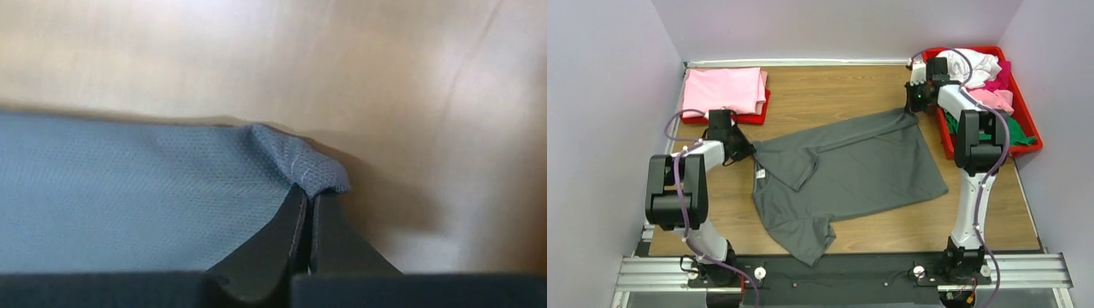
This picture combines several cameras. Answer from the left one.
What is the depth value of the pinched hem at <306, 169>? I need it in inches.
The pinched hem at <306, 169> sits about 5.5 in away.
